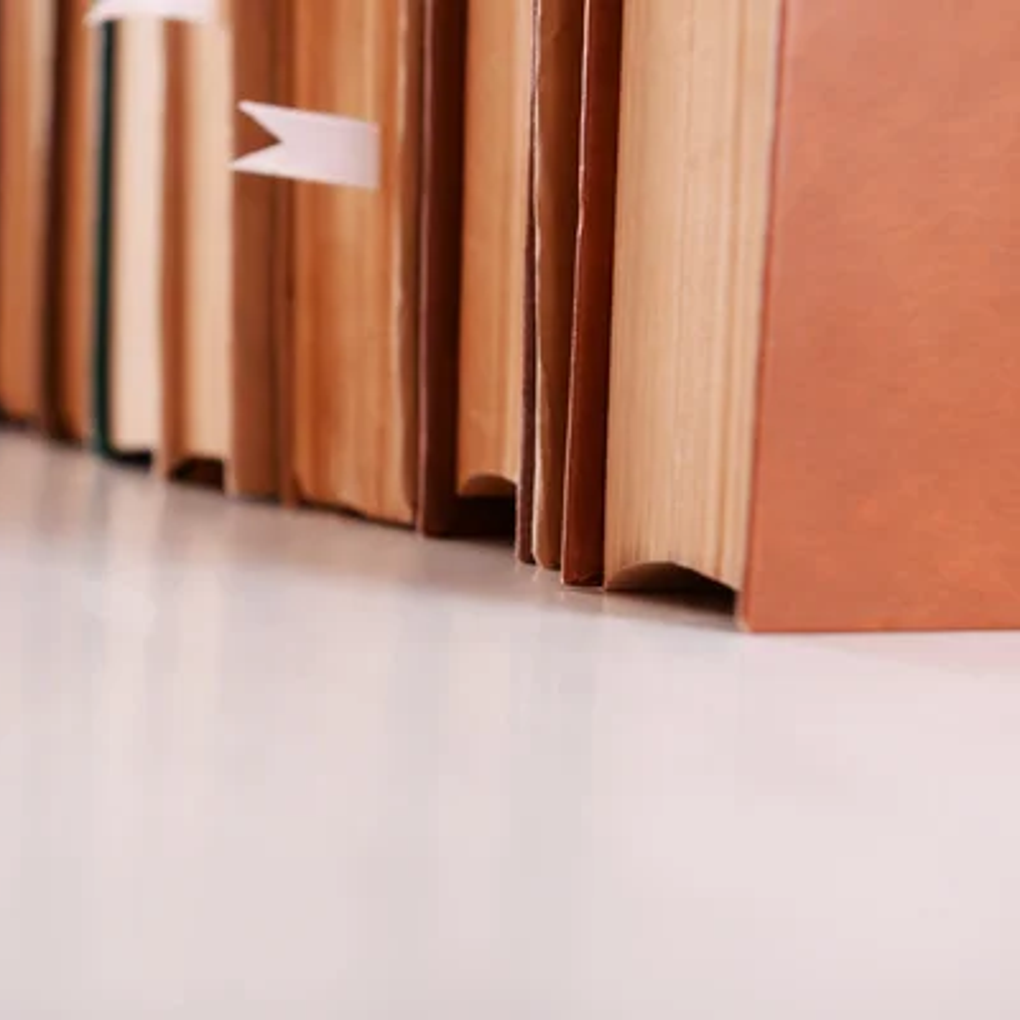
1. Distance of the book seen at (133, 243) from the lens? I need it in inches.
around 34.9 in
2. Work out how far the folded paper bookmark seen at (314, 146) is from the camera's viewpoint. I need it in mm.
around 779 mm
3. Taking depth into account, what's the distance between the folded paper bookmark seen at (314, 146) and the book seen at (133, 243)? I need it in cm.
around 11.8 cm
